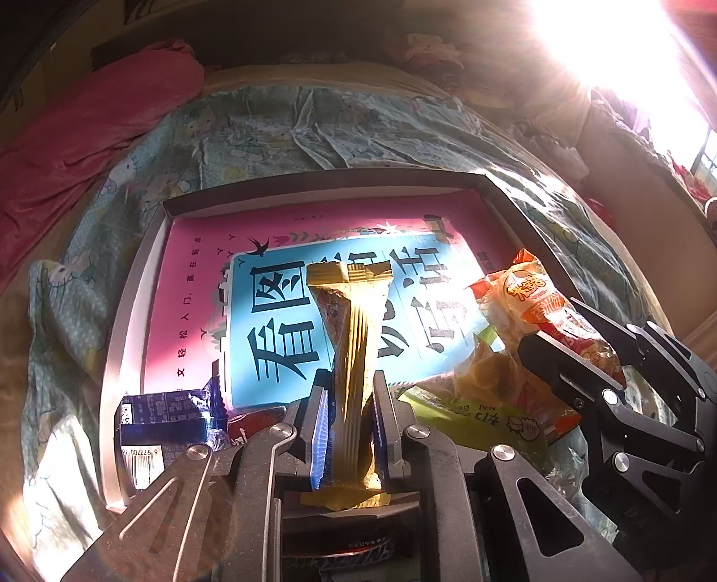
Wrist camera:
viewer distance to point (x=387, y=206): 225 millimeters
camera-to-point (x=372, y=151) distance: 309 millimeters
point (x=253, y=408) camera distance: 130 millimeters
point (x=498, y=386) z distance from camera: 116 millimeters
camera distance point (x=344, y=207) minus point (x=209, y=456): 158 millimeters
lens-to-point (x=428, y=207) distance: 229 millimeters
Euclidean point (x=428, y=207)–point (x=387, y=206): 38 millimeters
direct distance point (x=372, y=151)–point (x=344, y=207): 146 millimeters
